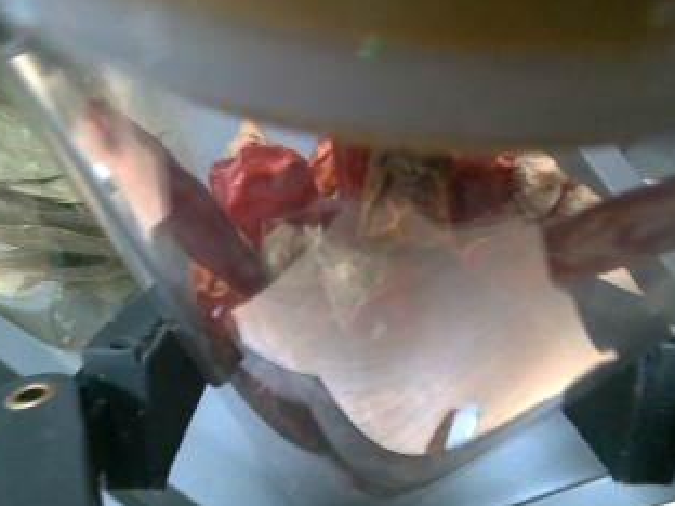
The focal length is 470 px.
What is the depth value of the point at column 143, row 403?
(A) 5 inches
(B) 3 inches
(C) 13 inches
(D) 8 inches
=> B
Note to self: check how much farther the point at column 466, row 478 is from the camera than the point at column 639, row 465.
(A) 2 inches
(B) 3 inches
=> A
How do the point at column 76, row 334 and the point at column 273, row 478 compare, which is closer to the camera?
(A) the point at column 76, row 334
(B) the point at column 273, row 478
=> B
Quick one: depth of the point at column 544, row 461?
(A) 8 inches
(B) 5 inches
(C) 3 inches
=> B
depth of the point at column 152, row 461
(A) 2 inches
(B) 3 inches
=> B
